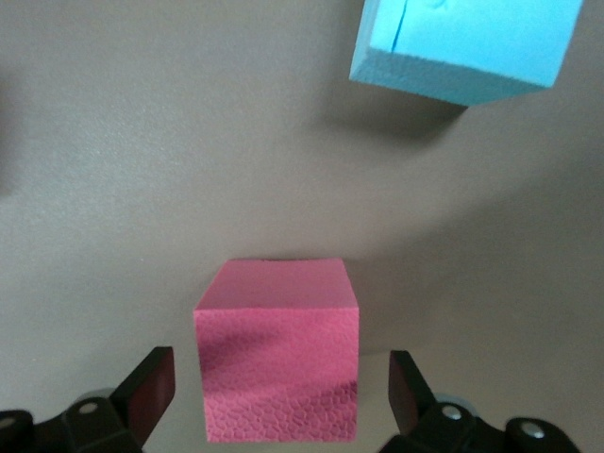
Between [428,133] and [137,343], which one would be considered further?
[137,343]

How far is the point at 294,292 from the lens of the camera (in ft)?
0.483

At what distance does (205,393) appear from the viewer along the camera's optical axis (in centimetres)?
14.0

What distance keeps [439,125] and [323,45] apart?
0.065 metres

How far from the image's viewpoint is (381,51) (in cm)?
11.2

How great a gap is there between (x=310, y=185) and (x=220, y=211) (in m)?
0.047

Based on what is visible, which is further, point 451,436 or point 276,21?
point 276,21

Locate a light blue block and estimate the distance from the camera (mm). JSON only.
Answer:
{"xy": [467, 48], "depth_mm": 109}

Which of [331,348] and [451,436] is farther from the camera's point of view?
[331,348]

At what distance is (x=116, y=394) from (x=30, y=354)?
12.7 cm

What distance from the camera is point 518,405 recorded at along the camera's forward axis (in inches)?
8.25

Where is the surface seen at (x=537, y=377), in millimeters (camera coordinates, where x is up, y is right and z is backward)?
(-84, 132, -205)

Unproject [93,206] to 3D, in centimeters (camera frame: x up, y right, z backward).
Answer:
(1.2, -10.5, -18.2)

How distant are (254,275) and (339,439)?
2.99 inches

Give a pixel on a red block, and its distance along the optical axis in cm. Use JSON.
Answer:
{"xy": [277, 349], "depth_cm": 13.5}

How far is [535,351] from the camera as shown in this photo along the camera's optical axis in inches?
7.92

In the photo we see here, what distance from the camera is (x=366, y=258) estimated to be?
0.617 feet

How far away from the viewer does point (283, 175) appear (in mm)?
178

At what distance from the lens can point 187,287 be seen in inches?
7.56
